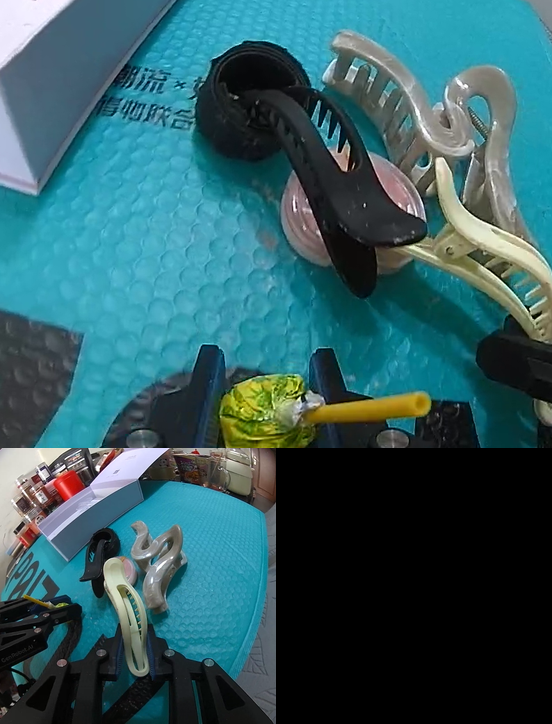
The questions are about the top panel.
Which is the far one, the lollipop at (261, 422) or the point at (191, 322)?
That would be the point at (191, 322).
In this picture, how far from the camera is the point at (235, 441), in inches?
Roughly 4.1 in from the viewpoint.
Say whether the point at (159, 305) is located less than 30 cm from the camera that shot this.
Yes.
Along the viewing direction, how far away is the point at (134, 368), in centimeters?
Depth: 12.1 cm.
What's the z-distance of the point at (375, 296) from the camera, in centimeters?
It's roughly 15.1 cm from the lens.
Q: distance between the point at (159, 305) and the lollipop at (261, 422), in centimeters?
It comes to 5.3 cm.
